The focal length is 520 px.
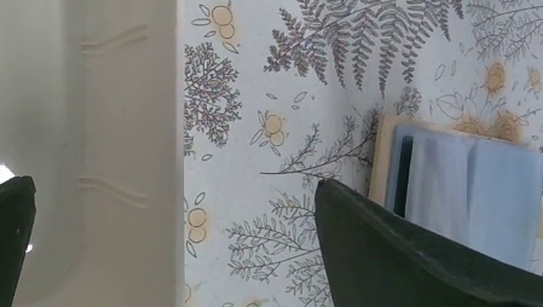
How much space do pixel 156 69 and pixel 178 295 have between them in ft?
0.225

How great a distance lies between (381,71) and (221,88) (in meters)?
0.106

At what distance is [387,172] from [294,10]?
0.345ft

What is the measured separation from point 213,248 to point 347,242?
134 millimetres

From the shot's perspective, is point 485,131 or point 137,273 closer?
point 137,273

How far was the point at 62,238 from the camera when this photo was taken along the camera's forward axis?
0.206m

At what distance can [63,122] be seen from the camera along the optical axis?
7.97 inches

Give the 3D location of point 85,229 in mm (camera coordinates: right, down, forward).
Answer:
(-78, 32, 212)

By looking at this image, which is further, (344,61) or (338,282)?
(344,61)

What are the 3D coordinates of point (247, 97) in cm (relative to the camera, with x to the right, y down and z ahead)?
(-1.3, -2.8, 25.5)

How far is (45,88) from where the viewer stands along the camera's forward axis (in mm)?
197

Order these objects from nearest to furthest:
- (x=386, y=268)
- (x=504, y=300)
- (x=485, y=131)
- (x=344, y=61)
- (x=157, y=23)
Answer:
(x=504, y=300) → (x=386, y=268) → (x=157, y=23) → (x=344, y=61) → (x=485, y=131)

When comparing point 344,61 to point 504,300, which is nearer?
point 504,300

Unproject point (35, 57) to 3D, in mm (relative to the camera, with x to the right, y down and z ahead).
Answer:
(-94, -38, 193)

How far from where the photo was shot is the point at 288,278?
27.8cm

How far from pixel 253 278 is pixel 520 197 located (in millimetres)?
202

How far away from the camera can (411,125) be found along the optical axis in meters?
0.320

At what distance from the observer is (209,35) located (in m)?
0.241

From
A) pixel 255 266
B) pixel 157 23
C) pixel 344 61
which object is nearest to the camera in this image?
pixel 157 23

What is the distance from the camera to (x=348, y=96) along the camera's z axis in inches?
11.59

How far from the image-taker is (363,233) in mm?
116

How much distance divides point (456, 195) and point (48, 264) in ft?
0.796

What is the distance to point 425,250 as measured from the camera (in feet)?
0.321
